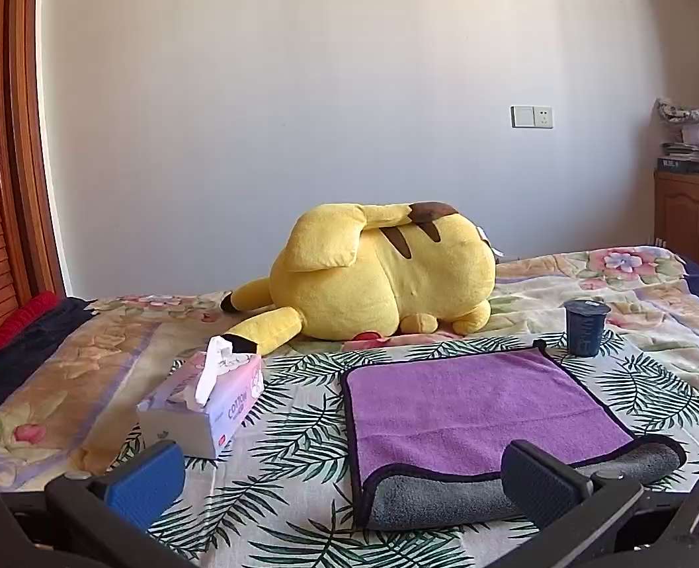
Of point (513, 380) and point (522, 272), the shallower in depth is point (513, 380).
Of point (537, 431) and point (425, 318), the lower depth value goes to point (537, 431).
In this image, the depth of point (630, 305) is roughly 33.3 in.
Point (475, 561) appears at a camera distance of 11.6 in.
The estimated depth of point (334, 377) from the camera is 24.7 in.
